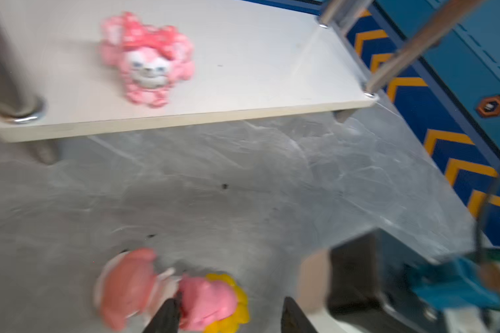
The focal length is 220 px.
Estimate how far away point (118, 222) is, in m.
0.219
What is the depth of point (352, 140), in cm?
42.1
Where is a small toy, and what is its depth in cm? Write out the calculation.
Position in the image: (150, 52)
Edge pixels: (131, 101), (154, 27)
Apparent size = √((154 - 131)² + (101 - 27)²) = 77 px
Actual size ≈ 5.9 cm
Distance from the camera = focal length × actual size / apparent size = 220 × 5.9 / 77 = 16.9 cm
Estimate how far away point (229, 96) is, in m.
0.252
